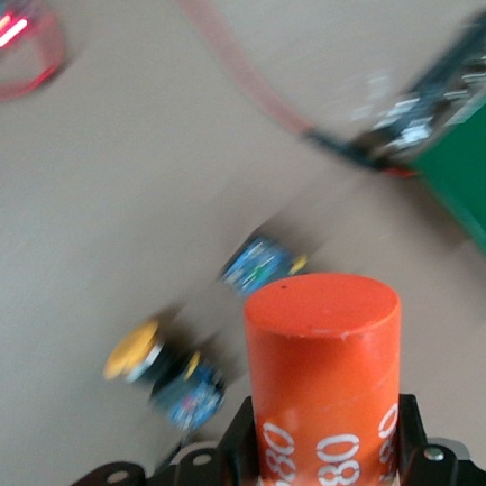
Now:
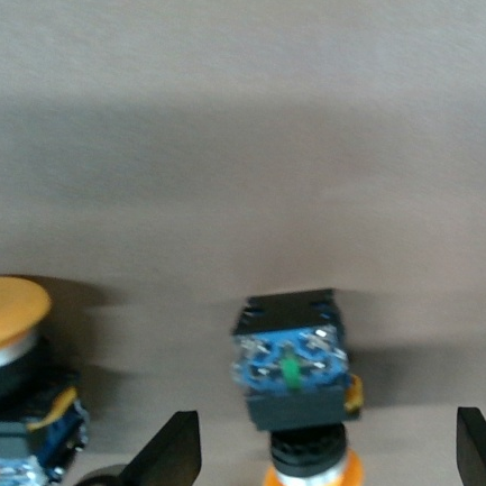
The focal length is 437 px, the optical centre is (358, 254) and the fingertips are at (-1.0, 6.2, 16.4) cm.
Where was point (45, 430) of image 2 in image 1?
[197, 376]
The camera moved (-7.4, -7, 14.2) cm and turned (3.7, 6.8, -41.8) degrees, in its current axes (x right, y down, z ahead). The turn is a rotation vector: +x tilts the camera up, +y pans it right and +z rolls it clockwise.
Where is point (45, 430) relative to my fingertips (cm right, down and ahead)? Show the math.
In image 1: (197, 376)
Lens distortion: small
Corrected for the turn = (197, 376) rotated by (-3.7, -6.8, 41.8) degrees = (83, 244)
Disparity in y = 244 - 430 = -186 px
Pixels from centre = 244 - 254 = -10 px
Depth = (focal length × move down - pixels from centre × move ahead) / disparity = (437 × (-7) - (-10) × 14.2) / (-186) = (-3059 - (-142)) / (-186) = -2917 / (-186) = 15.7 cm
Right of the camera ≈ -11.4 cm
Down from the camera ≈ 6.4 cm
From the fingertips = (right, down, depth) - fingertips = (-11.4, 6.4, 15.7) - (-1.0, 6.2, 16.4) = (-10.4, 0.2, -0.7) cm
If I closed now, would that point be between the fingertips? no
